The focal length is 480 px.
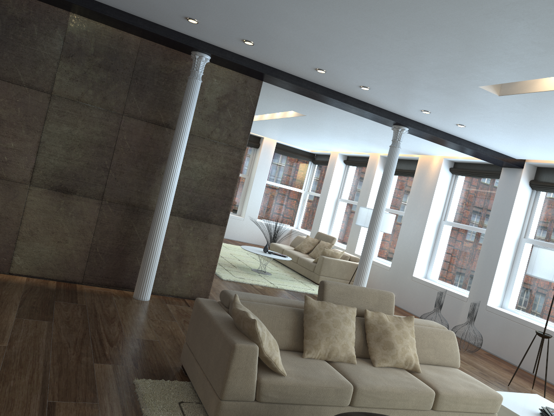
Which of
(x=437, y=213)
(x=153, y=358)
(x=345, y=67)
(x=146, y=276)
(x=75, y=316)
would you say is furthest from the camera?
(x=437, y=213)

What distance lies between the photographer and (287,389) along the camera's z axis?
3.20 metres

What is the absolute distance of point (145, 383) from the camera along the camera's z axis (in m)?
3.44

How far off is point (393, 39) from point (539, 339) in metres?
5.06

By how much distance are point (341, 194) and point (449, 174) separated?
3891mm

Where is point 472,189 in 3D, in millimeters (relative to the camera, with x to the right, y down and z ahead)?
(3601, -344, 8835)

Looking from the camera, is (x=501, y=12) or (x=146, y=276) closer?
(x=501, y=12)

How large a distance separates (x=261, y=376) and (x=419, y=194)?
7143mm

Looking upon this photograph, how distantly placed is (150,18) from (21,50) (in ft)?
4.56

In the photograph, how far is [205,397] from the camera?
323 cm

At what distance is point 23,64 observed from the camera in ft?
16.4

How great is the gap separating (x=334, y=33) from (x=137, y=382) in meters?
3.16

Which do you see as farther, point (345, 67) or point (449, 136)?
point (449, 136)

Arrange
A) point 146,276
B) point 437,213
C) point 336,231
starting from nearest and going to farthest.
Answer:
point 146,276, point 437,213, point 336,231

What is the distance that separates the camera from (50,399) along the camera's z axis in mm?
2951

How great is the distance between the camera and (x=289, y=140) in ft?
41.4

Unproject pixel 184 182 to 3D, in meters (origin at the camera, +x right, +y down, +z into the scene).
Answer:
(-1.12, -0.31, 5.85)

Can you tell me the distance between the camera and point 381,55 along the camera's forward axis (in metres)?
4.30

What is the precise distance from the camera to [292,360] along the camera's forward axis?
11.7 feet

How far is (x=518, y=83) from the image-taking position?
444 cm

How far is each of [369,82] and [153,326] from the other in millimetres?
3421

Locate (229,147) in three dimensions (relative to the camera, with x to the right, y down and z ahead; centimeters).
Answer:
(-60, -76, 601)

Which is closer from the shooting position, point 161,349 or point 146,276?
point 161,349
